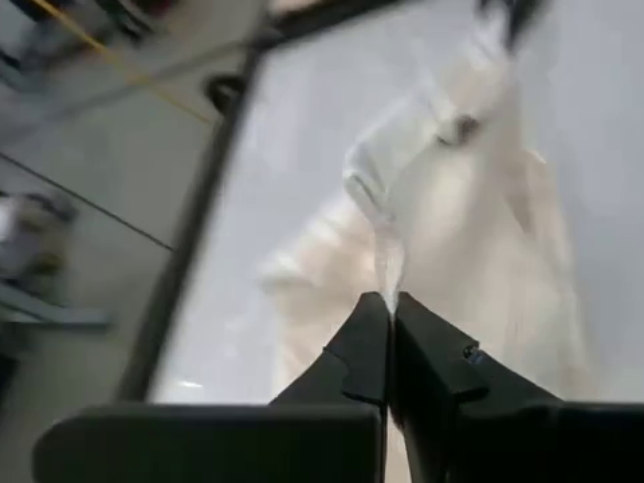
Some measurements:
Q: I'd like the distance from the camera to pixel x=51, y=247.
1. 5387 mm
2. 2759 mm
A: 2. 2759 mm
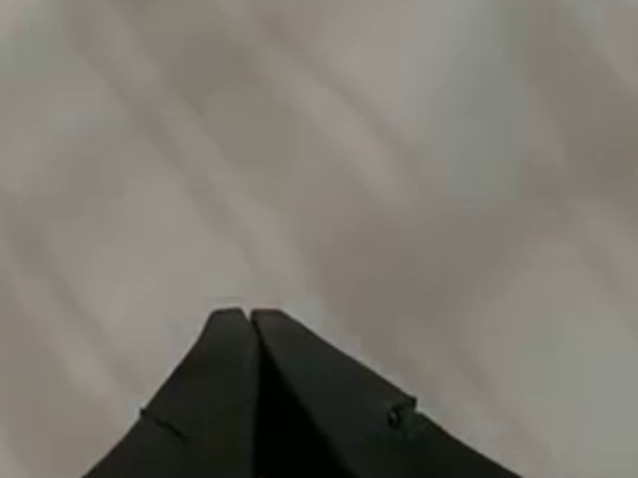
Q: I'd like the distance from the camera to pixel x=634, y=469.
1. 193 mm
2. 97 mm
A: 1. 193 mm
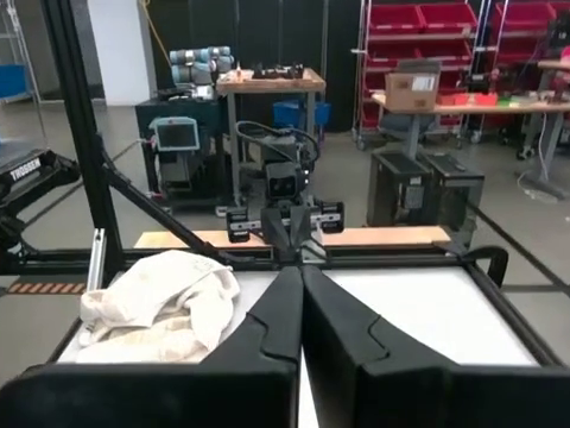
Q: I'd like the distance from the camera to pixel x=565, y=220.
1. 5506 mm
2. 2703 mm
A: 2. 2703 mm
